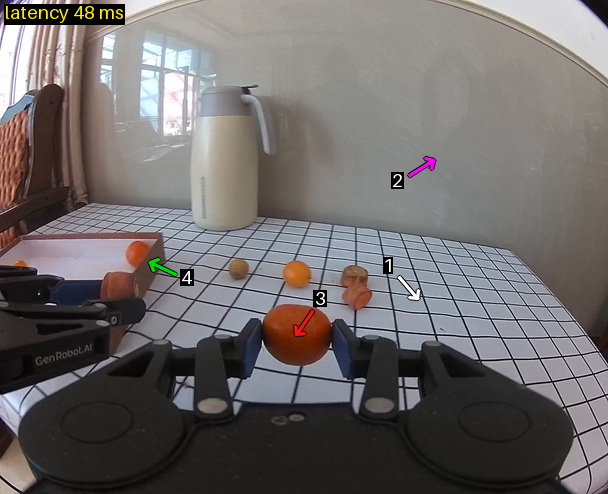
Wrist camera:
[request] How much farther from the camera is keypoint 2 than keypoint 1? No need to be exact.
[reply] ~17 centimetres
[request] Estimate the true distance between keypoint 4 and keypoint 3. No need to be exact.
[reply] ~29 centimetres
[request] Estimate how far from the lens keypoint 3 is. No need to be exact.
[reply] ~13 centimetres
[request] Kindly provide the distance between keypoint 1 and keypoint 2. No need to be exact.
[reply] ~33 centimetres
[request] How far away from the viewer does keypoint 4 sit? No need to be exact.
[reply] ~34 centimetres
